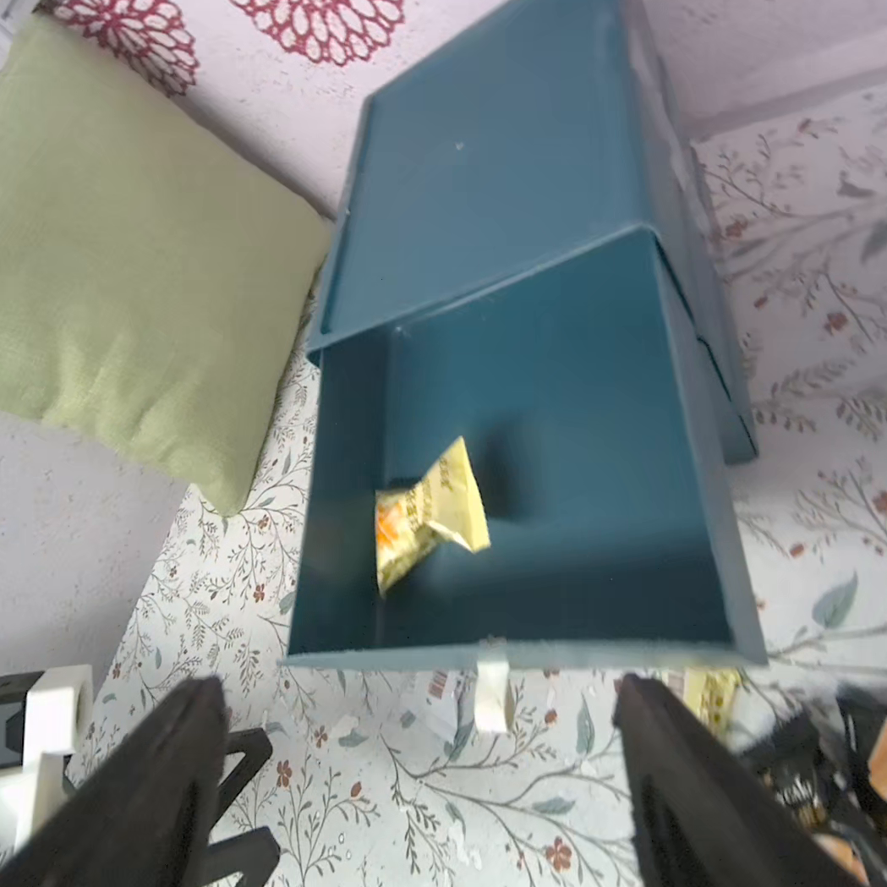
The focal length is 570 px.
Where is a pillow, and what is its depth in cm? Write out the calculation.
Pixel: (90, 287)
Endpoints: (24, 416), (142, 80)
Size in the image = √((142 − 24)² + (416 − 80)²) = 356 px
True size ≈ 37.1 cm
Distance from the camera = focal length × true size / size in the image = 570 × 37.1 / 356 = 59.4 cm
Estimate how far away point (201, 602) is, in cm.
65.0
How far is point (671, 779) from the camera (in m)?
0.08
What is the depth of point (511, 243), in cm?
24.6
